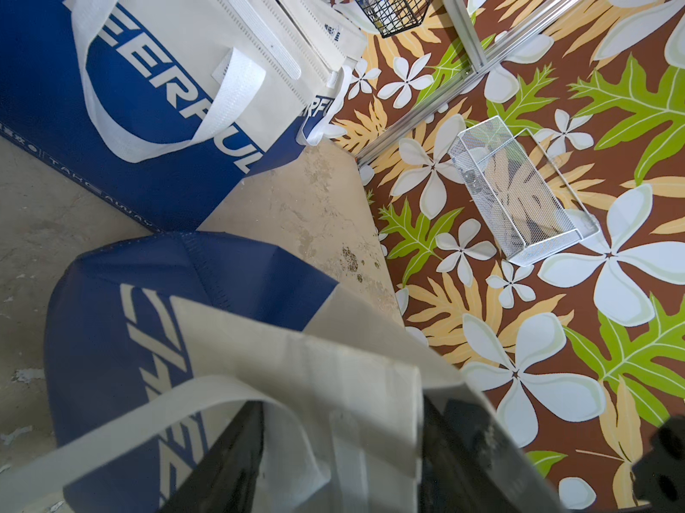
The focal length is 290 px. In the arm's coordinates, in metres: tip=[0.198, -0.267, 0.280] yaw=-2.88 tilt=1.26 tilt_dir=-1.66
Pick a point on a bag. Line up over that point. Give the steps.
Bag: at (96, 89)
Going straight down, the gripper lands at: (102, 454)
Gap right in the picture ≈ -0.128 m
Gap up in the picture ≈ 0.222 m
Picture right, in the arm's axes = (cos(yaw), sin(yaw)) = (cos(-2.88), sin(-2.88)) = (-0.966, -0.259)
Picture up, in the arm's axes = (-sin(yaw), cos(yaw)) = (0.259, -0.966)
Move = gap right · picture right + gap up · picture up = -0.128 · (-0.966, -0.259) + 0.222 · (0.259, -0.966) = (0.181, -0.181) m
Target = tip + move = (0.198, -0.267) + (0.181, -0.181) = (0.379, -0.448) m
Length of the move = √(0.181² + (-0.181)²) = 0.256 m
Lined up before moving (within 0.02 m)? 0.256 ≥ 0.02, so no
